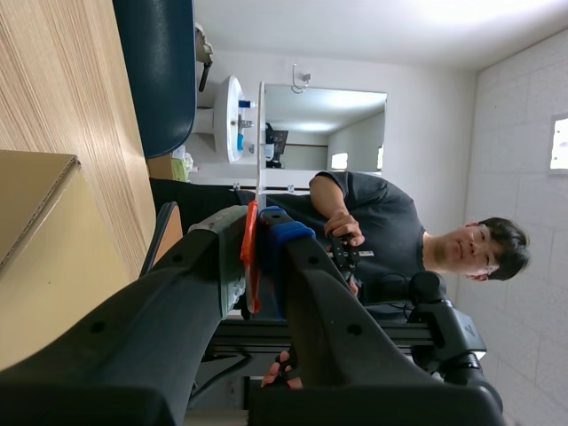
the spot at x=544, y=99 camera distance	204.9 cm
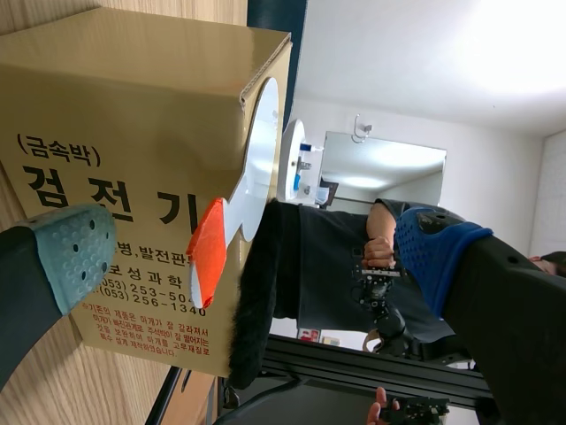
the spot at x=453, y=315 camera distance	9.1 cm
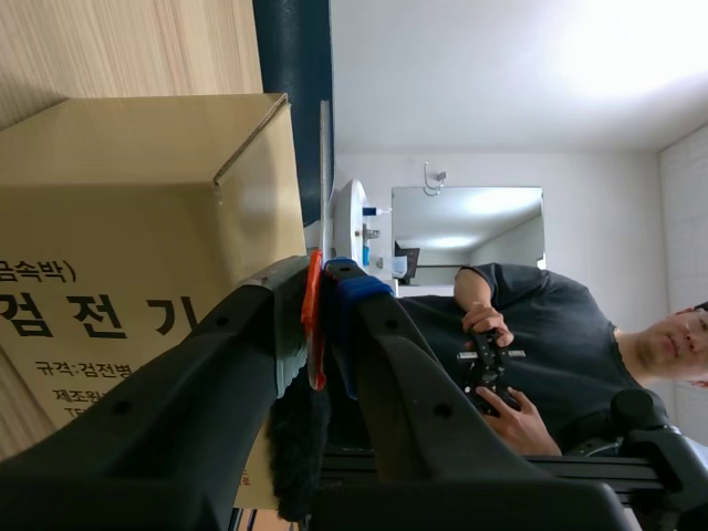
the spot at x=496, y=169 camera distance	275.1 cm
